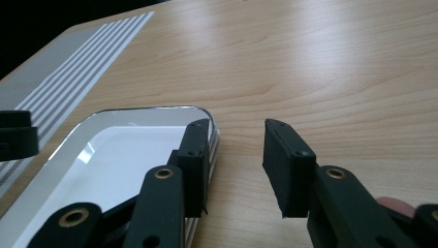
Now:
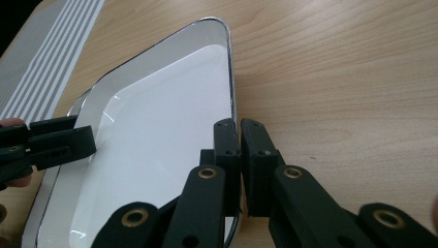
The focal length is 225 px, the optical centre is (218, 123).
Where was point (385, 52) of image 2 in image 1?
[387, 153]
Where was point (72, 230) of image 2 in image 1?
out of view
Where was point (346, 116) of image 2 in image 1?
hidden
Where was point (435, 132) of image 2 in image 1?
out of view
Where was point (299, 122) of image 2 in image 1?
hidden
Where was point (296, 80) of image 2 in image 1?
hidden
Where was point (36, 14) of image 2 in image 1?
[65, 36]
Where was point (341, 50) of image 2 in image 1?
[345, 141]
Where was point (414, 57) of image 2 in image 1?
[413, 165]
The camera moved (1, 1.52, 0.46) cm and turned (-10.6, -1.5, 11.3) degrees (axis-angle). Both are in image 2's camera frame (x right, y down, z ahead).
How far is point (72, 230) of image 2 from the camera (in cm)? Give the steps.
Match in image 1: out of view, so can't triangulate
Depth by eye ≈ 16.8 cm
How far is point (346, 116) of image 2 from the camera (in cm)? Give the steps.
Match in image 1: hidden, so can't triangulate
Depth by eye ≈ 13.1 cm
